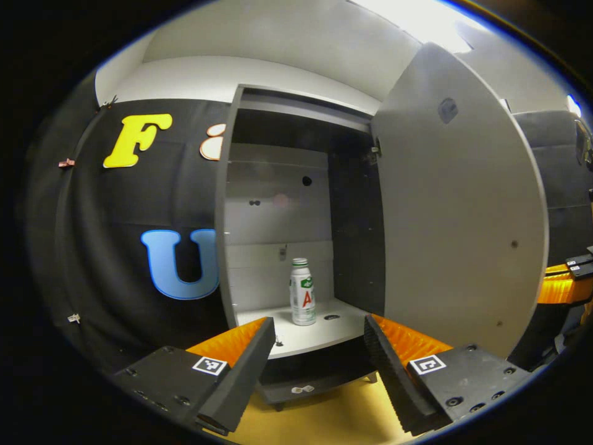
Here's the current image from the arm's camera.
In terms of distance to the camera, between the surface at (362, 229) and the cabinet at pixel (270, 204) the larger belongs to the cabinet at pixel (270, 204).
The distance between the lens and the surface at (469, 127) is 7.9 in.
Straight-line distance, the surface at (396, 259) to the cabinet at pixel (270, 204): 16.5 in.
